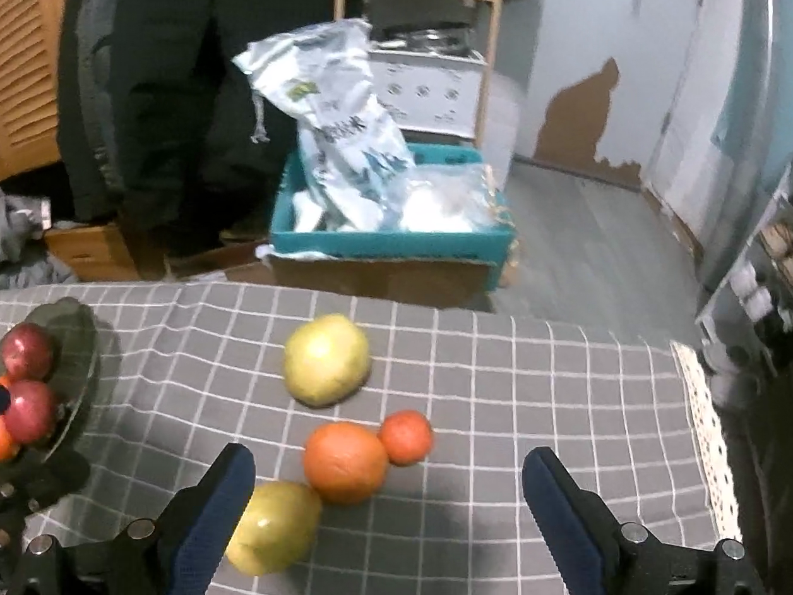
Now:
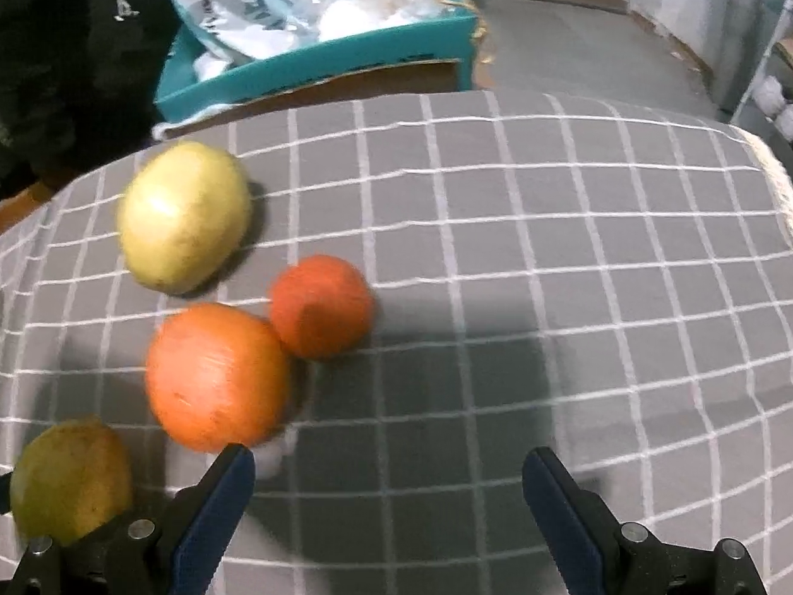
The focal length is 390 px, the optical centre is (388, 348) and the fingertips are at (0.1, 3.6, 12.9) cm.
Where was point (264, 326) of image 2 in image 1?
[379, 440]
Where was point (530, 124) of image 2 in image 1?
[532, 345]
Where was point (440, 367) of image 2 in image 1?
[459, 478]
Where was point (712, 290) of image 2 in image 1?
[623, 453]
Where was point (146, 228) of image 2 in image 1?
[316, 366]
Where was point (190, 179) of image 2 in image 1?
[349, 346]
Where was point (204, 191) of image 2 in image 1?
[355, 356]
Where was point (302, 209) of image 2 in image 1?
[392, 373]
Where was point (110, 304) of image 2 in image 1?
[249, 393]
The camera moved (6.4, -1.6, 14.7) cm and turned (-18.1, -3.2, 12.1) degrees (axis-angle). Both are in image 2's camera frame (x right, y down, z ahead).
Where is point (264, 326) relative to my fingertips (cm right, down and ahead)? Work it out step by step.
Match in image 1: (379, 440)
Lens distortion: small
With the camera's turn undone = (379, 440) rotated by (18.1, 3.2, -12.1) degrees = (407, 314)
Parallax in x = 407 - 264 = 143 px
Pixels from centre = 407 - 388 = 19 px
Depth = (focal length · move right - pixels from centre · move ahead) / parallax = (390 · 6.4 - 19 · 14.7) / 143 = (2496 - 279.3) / 143 = 2216.7 / 143 = 15.5 cm
Right of the camera ≈ -5.1 cm
Down from the camera ≈ -0.9 cm
Offset = (right, down, depth) - fingertips = (-5.1, -0.9, 15.5) - (0.1, 3.6, 12.9) = (-5.2, -4.5, 2.6) cm
Between the fingers? no
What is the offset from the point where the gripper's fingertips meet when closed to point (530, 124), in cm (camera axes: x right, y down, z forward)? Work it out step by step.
Match in image 1: (532, 345)
Lens distortion: too large to triangulate
Depth by eye ≈ 19.0 cm
Right of the camera ≈ 8.3 cm
Down from the camera ≈ -13.1 cm
Offset = (right, down, depth) - fingertips = (8.3, -13.1, 19.0) - (0.1, 3.6, 12.9) = (8.2, -16.7, 6.1) cm
Between the fingers? no
